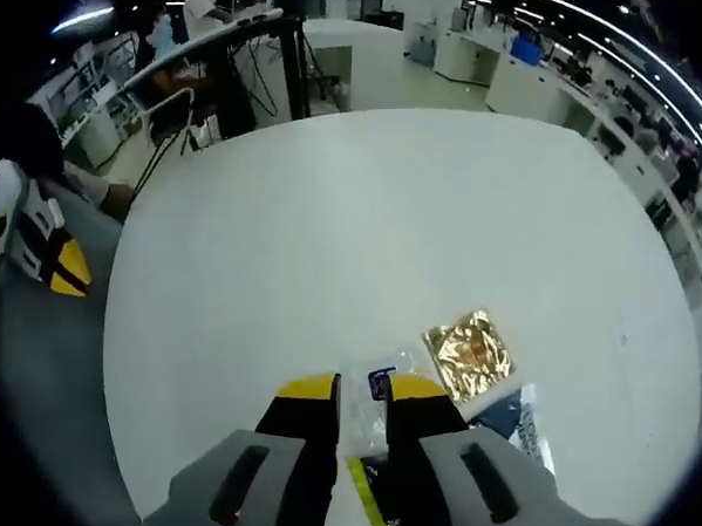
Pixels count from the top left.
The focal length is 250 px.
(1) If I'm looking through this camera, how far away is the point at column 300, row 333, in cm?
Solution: Around 18.0 centimetres.
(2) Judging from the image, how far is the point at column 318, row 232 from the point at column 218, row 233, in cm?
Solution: Somewhere around 10.6 centimetres.
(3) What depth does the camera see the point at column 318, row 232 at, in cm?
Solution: 22.7 centimetres.
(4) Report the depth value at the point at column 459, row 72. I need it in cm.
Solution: Roughly 231.7 centimetres.
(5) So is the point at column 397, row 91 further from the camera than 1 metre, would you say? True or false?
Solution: true
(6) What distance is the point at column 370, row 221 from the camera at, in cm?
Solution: About 23.4 centimetres.
